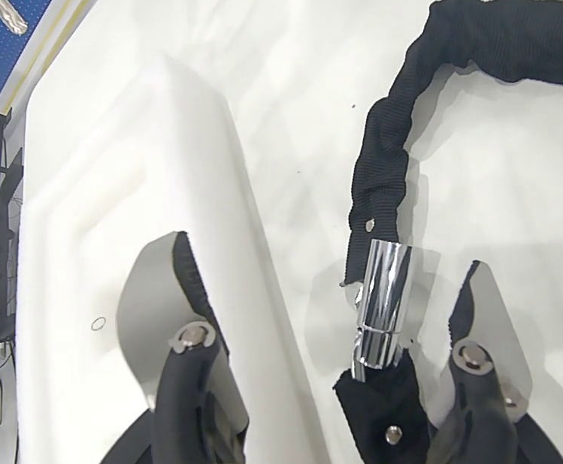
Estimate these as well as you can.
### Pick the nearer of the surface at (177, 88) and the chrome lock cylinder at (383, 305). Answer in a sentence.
Between the chrome lock cylinder at (383, 305) and the surface at (177, 88), the nearer to the camera turns out to be the chrome lock cylinder at (383, 305).

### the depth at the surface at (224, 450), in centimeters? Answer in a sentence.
The camera sees the surface at (224, 450) at a depth of 7.6 centimeters.

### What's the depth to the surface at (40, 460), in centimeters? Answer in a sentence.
From where the picture was taken, the surface at (40, 460) is about 24.4 centimeters away.

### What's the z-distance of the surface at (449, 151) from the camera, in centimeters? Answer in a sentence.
The camera is separated from the surface at (449, 151) by 16.1 centimeters.

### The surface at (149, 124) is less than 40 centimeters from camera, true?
Yes.

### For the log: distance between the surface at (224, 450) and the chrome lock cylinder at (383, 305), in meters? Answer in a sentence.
The distance of the surface at (224, 450) from the chrome lock cylinder at (383, 305) is about 0.077 meters.

